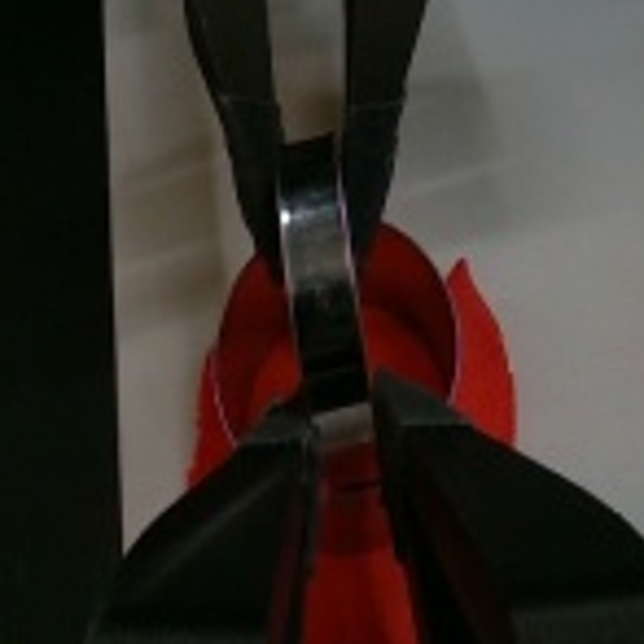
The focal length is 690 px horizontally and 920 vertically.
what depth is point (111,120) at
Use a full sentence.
Seen from the camera, point (111,120) lies at a depth of 255 mm.

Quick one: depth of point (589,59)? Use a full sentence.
From the lens, point (589,59) is about 236 mm away.

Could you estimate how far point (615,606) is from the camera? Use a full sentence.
Point (615,606) appears at a camera distance of 73 mm.

